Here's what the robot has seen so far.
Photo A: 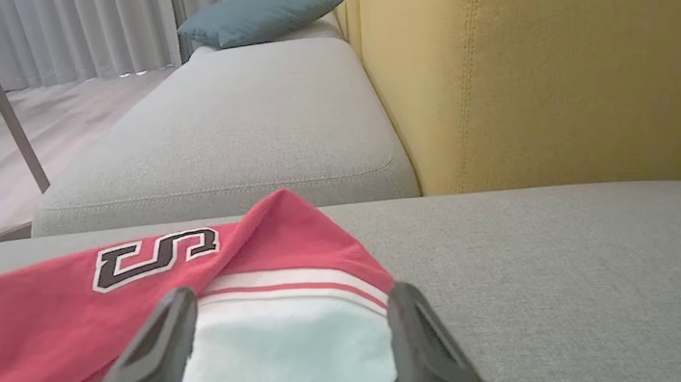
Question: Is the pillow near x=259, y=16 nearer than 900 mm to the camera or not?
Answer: nope

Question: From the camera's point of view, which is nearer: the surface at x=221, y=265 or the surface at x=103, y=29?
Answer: the surface at x=221, y=265

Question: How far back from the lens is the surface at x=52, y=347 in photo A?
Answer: approximately 199 mm

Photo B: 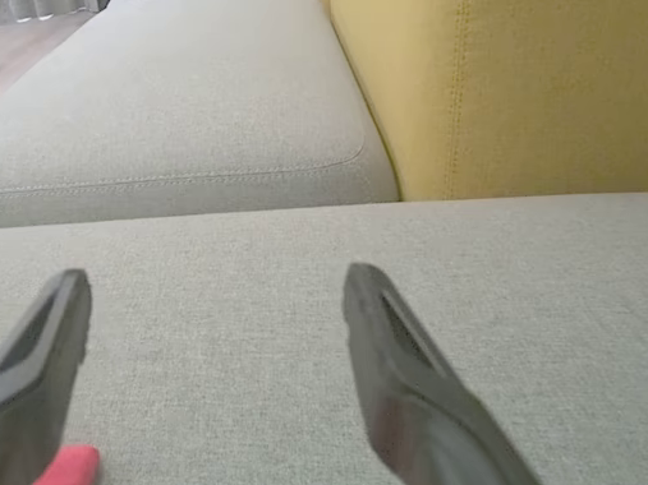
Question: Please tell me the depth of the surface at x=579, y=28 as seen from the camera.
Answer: approximately 524 mm

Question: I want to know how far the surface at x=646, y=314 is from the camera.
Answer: approximately 351 mm

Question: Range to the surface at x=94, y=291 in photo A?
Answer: approximately 214 mm

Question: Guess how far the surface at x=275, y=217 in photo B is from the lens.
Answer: approximately 467 mm

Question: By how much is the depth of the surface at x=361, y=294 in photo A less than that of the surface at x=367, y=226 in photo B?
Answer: 207 mm

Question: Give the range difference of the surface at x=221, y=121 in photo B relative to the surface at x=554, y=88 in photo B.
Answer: approximately 144 mm

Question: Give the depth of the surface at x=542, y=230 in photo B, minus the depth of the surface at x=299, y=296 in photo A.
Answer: 207 mm

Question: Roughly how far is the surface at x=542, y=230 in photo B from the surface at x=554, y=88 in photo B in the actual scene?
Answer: approximately 169 mm

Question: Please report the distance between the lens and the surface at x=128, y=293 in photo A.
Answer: approximately 216 mm

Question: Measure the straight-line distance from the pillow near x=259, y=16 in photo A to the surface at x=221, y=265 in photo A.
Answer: approximately 1568 mm

